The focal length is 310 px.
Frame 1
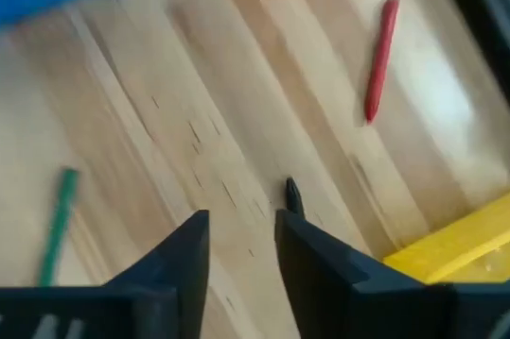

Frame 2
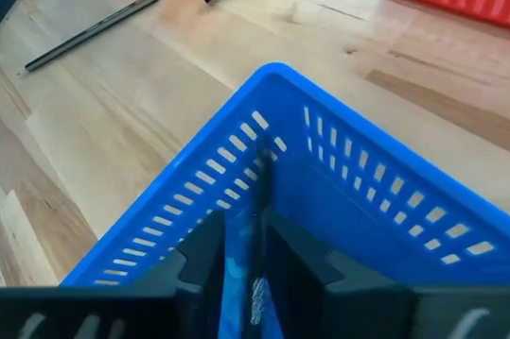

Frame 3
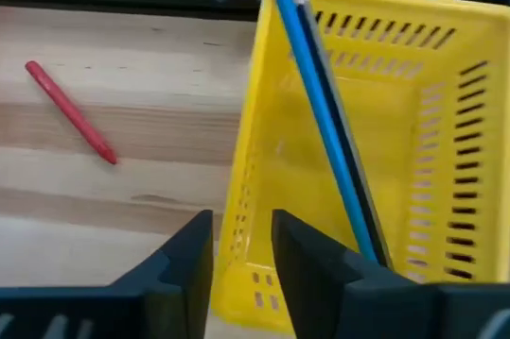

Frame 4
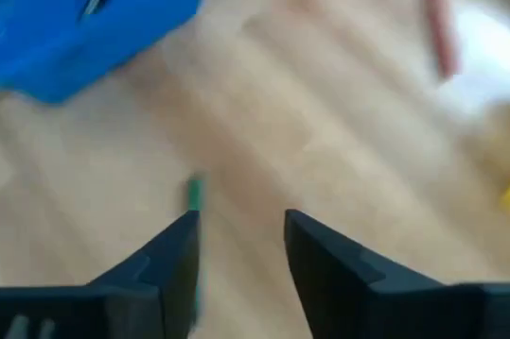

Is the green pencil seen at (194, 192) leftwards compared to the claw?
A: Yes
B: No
A
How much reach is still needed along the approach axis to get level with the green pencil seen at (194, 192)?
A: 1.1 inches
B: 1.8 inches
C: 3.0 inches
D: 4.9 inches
C
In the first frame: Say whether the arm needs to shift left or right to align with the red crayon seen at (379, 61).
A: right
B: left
A
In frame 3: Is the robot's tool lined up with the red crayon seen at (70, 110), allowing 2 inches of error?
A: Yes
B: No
B
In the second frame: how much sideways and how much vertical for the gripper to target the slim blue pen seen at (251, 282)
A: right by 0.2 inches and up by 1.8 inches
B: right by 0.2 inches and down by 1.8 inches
B
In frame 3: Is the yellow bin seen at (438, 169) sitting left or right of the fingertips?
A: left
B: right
B
